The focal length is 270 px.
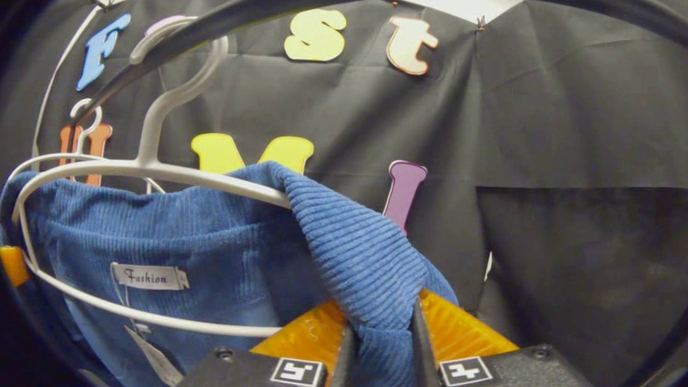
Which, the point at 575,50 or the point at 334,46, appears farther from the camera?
the point at 334,46

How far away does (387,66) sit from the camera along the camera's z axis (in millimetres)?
756

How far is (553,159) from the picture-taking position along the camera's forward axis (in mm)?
505

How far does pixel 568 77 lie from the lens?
432mm

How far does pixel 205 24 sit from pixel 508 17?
3.576 feet

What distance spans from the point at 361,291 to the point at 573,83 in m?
0.731

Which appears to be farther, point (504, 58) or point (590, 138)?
point (504, 58)

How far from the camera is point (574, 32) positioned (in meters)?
0.371

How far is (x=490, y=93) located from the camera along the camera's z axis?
771 millimetres

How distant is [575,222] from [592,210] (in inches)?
2.32

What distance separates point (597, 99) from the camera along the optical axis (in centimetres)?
35.5

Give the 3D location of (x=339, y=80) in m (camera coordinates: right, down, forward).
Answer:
(-0.022, -0.395, 0.754)

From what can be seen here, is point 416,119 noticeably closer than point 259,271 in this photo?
No

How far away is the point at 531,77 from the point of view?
1.876 ft

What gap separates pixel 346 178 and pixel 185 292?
2.047ft

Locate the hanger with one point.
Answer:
(163, 171)

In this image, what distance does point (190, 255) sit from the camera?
0.570 ft

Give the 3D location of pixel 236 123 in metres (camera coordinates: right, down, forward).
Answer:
(-0.309, -0.219, 0.687)
